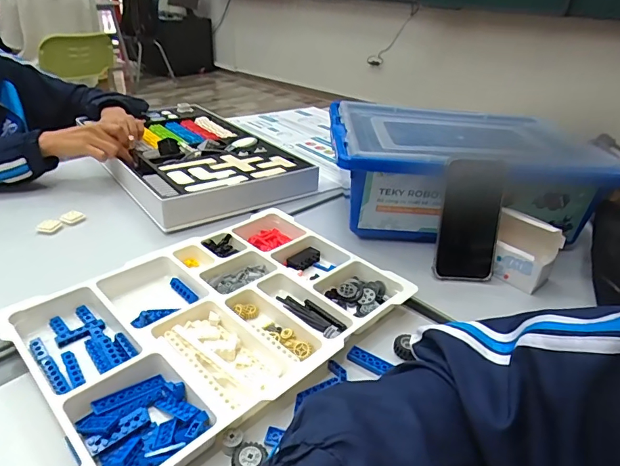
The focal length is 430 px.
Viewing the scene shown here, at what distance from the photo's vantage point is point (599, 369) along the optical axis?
9.83 inches

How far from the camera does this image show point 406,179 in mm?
601

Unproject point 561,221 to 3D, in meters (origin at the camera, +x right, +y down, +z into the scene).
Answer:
(0.371, -0.016, 0.632)

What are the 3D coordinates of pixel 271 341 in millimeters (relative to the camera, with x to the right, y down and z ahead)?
(-39, 109, 434)

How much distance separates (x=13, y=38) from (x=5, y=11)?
0.117 metres

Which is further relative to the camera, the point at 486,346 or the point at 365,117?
the point at 365,117

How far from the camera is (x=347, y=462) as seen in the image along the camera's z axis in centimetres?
22.2

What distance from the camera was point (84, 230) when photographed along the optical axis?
0.654 metres

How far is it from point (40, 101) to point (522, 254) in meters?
1.072

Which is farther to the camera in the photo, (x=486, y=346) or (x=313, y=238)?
(x=313, y=238)

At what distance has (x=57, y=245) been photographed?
0.615 metres

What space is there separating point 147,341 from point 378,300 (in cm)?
26.5

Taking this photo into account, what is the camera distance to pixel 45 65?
204.4 cm

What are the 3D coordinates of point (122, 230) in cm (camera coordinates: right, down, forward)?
(-28.7, -0.4, 65.8)

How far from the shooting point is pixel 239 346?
0.452 m

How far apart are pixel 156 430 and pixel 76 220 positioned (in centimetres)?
42.4

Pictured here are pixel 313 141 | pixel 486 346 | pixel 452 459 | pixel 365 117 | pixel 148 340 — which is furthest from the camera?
pixel 313 141

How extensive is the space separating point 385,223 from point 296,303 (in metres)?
0.202

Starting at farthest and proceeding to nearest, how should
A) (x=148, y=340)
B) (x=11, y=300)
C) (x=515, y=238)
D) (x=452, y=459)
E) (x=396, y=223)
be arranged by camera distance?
(x=396, y=223), (x=515, y=238), (x=11, y=300), (x=148, y=340), (x=452, y=459)

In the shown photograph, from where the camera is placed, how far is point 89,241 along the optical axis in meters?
0.629

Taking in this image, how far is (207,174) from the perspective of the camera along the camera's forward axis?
0.735 metres

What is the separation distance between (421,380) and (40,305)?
1.289 feet
